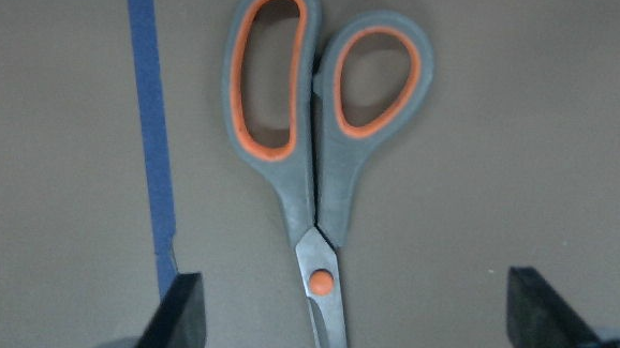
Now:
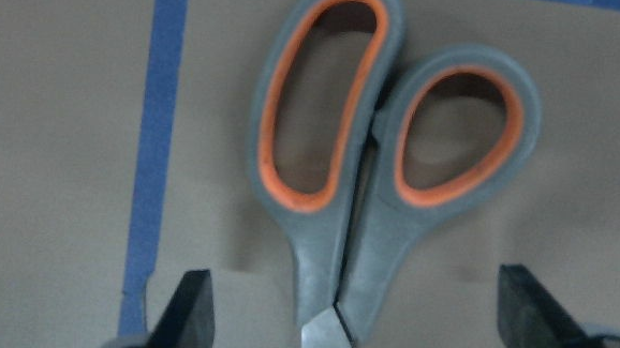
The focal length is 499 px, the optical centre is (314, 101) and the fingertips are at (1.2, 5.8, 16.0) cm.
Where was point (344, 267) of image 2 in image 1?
[316, 194]
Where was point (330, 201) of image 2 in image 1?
[295, 149]
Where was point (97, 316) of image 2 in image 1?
[139, 276]
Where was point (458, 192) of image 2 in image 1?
[386, 121]
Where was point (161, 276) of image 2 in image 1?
[182, 234]
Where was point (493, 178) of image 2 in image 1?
[408, 106]
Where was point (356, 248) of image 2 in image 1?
[322, 179]
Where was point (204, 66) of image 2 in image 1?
[179, 68]
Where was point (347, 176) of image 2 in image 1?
[302, 127]
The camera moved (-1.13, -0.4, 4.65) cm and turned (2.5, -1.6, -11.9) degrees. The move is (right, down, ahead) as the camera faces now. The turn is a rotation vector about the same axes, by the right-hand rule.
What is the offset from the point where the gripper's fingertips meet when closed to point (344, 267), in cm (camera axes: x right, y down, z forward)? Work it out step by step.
Match in image 1: (316, 194)
Lens distortion: small
Corrected for the turn = (316, 194) rotated by (-2.5, 1.6, 11.9) degrees = (308, 216)
Disparity in y = 216 - 267 = -51 px
Pixels from centre = 216 - 101 = 115 px
Depth = (focal length * move down - pixels from centre * move ahead) / disparity = (499 * (-0.4) - 115 * 4.65) / (-51) = (-199.6 - 534.75) / (-51) = -734.35 / (-51) = 14.4 cm
Right of the camera = (x - centre x) * depth / focal length = (344 - 314) * 14.4 / 499 = 0.9 cm
Down from the camera = (y - centre y) * depth / focal length = (267 - 101) * 14.4 / 499 = 4.8 cm
Offset = (right, down, depth) - fingertips = (0.9, 4.8, 14.4) - (1.2, 5.8, 16.0) = (-0.3, -1.0, -1.6) cm
Would the fingertips close on that exact spot? maybe
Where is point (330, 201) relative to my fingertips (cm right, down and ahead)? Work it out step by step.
Match in image 1: (295, 149)
Lens distortion: small
Corrected for the turn = (295, 149) rotated by (-2.5, 1.6, 11.9) degrees = (297, 167)
Disparity in y = 167 - 201 = -34 px
Pixels from centre = 167 - 101 = 66 px
Depth = (focal length * move down - pixels from centre * move ahead) / disparity = (499 * (-0.4) - 66 * 4.65) / (-34) = (-199.6 - 306.9) / (-34) = -506.5 / (-34) = 14.9 cm
Right of the camera = (x - centre x) * depth / focal length = (330 - 314) * 14.9 / 499 = 0.5 cm
Down from the camera = (y - centre y) * depth / focal length = (201 - 101) * 14.9 / 499 = 3.0 cm
Offset = (right, down, depth) - fingertips = (0.5, 3.0, 14.9) - (1.2, 5.8, 16.0) = (-0.7, -2.8, -1.1) cm
Would the fingertips close on that exact spot? no
